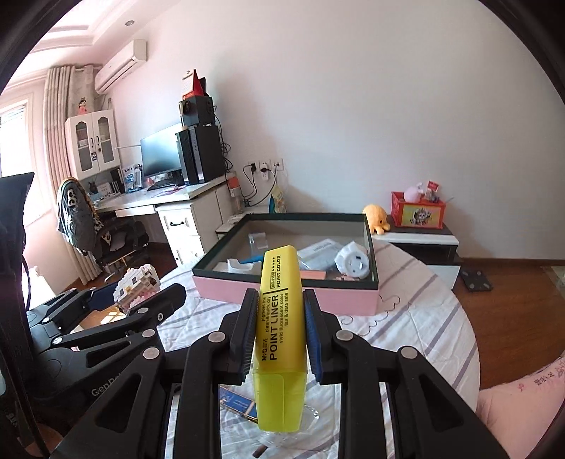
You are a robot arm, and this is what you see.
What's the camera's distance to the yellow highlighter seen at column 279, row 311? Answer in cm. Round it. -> 10
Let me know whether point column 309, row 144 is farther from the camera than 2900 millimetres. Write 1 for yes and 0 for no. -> 0
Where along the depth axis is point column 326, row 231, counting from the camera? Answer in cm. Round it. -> 48
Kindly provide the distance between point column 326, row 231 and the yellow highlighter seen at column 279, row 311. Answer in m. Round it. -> 0.40
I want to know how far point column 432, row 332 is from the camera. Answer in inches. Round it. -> 8
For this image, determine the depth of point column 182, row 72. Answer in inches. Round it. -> 49
